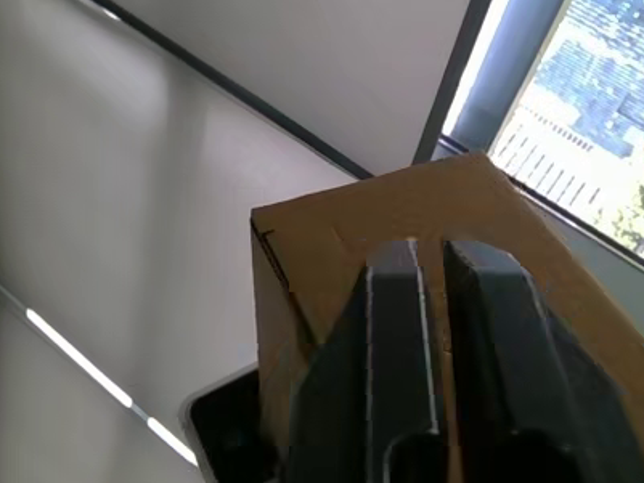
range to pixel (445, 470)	6.4 centimeters
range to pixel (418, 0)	74.5 centimeters
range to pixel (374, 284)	7.8 centimeters
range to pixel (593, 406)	6.4 centimeters
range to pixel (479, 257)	8.6 centimeters
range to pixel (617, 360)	11.4 centimeters
